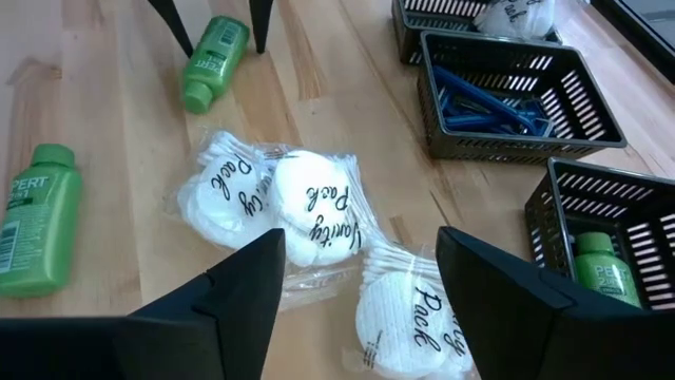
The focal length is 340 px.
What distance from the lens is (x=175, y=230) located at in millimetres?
236

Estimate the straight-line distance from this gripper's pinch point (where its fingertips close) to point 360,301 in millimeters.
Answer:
117

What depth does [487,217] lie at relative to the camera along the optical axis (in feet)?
0.909

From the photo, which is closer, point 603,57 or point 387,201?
point 387,201

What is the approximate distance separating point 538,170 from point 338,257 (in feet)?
0.685

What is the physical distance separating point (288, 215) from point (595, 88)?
282 millimetres

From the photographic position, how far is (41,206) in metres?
0.205

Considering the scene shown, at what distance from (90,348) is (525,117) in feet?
1.129

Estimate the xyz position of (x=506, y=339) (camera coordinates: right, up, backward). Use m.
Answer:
(0.036, -0.032, -0.072)

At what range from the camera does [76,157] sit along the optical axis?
0.252 metres

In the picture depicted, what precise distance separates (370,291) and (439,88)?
0.202 meters

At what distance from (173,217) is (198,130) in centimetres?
7.7

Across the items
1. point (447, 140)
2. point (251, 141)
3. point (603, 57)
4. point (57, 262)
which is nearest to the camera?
point (57, 262)

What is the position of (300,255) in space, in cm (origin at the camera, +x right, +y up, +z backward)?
(-2.2, -4.1, -20.8)

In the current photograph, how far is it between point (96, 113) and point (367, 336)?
0.874 feet

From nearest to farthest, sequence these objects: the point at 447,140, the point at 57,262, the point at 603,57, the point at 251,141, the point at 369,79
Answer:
the point at 57,262
the point at 447,140
the point at 251,141
the point at 369,79
the point at 603,57

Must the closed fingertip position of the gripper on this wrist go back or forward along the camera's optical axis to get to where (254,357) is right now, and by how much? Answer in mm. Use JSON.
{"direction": "back", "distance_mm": 31}

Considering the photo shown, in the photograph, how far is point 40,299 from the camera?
0.671 ft

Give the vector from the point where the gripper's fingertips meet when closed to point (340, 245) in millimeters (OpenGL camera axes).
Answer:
(-8, -19, -113)

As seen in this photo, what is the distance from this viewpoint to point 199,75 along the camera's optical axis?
270mm

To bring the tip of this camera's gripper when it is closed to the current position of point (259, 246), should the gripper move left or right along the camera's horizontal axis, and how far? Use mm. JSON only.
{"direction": "left", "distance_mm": 30}

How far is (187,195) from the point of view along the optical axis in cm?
22.2

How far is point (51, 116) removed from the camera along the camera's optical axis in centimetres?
26.5

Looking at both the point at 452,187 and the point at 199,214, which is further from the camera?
the point at 452,187

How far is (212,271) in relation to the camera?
7.5 cm

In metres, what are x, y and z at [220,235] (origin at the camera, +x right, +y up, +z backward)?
(-0.072, -0.030, -0.215)

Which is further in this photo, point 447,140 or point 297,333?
point 447,140
